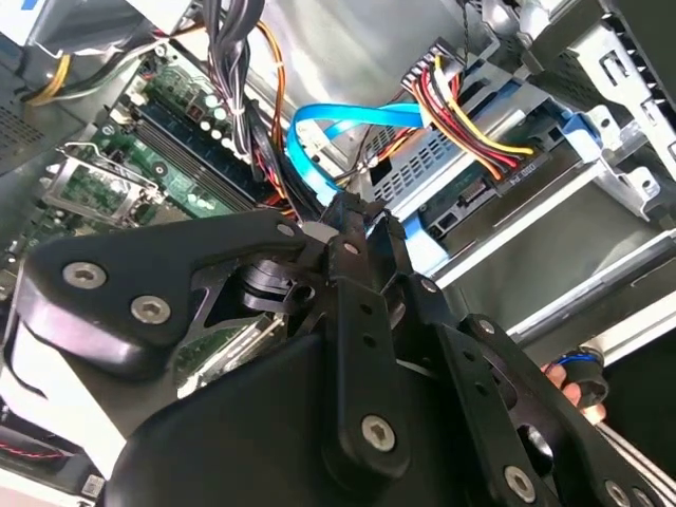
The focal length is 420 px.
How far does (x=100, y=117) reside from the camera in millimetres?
302

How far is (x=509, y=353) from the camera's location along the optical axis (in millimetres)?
111

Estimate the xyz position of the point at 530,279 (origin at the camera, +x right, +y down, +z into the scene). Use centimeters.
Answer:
(11.5, 1.6, 24.5)

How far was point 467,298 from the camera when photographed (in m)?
0.28

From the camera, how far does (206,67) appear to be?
0.28m

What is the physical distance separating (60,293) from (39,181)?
0.946 feet

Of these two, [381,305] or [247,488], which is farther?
[381,305]

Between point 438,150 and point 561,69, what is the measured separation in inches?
2.37

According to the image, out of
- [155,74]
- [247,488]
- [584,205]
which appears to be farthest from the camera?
[155,74]

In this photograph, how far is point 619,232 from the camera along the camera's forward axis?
0.21 metres

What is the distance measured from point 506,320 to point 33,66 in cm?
35.2

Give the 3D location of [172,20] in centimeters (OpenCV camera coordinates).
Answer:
(-5.4, -7.6, 13.7)

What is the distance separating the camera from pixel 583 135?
156mm

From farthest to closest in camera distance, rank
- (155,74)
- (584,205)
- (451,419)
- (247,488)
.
(155,74), (584,205), (451,419), (247,488)

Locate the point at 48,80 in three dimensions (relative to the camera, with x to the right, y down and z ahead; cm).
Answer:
(-20.1, -11.9, 28.9)

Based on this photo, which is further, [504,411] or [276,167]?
[276,167]

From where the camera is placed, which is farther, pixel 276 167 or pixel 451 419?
pixel 276 167

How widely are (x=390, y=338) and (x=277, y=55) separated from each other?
0.24 m

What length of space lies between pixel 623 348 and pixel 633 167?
1.195 ft

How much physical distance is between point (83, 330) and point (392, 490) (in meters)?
0.05

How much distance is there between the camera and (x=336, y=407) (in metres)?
0.07

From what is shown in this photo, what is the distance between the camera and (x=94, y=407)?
61 millimetres

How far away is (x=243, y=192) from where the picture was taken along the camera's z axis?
0.30 m
